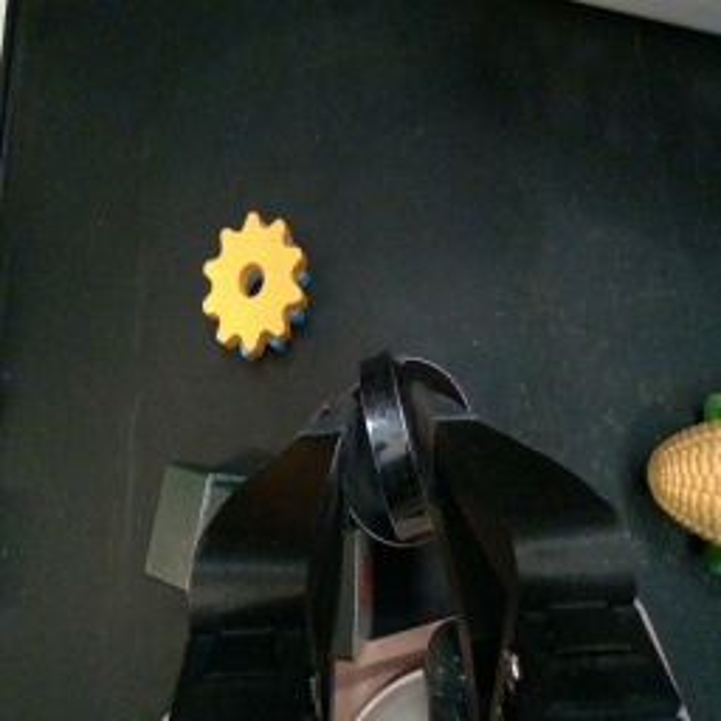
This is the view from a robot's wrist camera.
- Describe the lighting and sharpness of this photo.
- Dim lighting, slightly soft and grainy.
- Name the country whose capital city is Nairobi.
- Nairobi is the capital of Kenya.
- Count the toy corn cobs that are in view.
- There is one toy corn cob, partly cut off by the edge of the photo.
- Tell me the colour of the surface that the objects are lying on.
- The surface is black.
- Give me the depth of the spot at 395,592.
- 18.6 cm
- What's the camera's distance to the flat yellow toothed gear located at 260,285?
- 22.5 cm
